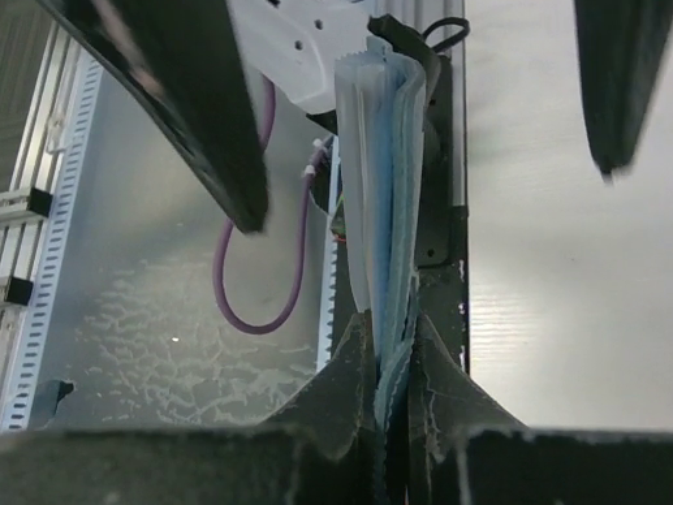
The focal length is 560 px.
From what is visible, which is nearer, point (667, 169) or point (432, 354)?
point (432, 354)

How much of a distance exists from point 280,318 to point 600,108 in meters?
0.425

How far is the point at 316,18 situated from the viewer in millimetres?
342

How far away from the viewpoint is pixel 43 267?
26.63 inches

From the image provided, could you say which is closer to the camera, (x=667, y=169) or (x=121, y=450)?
(x=121, y=450)

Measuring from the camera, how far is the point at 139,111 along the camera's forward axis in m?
0.689

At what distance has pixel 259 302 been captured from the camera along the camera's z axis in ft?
1.725

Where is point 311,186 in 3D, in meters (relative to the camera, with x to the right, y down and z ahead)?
(-0.021, -0.061, 0.534)

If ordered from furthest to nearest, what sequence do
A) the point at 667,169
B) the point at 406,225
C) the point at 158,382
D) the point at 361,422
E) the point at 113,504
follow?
the point at 158,382 > the point at 667,169 > the point at 406,225 > the point at 361,422 > the point at 113,504

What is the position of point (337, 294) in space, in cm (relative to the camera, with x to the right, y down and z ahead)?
(0.3, 3.6, 48.6)

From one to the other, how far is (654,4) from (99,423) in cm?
59.4

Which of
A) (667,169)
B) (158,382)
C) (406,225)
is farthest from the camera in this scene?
(158,382)

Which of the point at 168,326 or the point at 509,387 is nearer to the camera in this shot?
the point at 509,387

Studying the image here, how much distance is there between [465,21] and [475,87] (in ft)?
0.193

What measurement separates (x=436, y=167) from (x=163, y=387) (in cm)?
32.5

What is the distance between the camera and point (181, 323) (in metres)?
0.561

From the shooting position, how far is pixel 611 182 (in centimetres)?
40.9

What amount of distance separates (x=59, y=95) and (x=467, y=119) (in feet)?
1.824

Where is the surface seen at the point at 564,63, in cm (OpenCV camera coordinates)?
(19.2, -16.0, 45.7)

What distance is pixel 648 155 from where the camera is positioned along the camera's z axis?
0.401m

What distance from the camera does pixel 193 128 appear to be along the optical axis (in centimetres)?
10.2

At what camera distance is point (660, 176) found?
393 millimetres

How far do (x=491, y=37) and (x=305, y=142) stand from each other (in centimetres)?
20.0
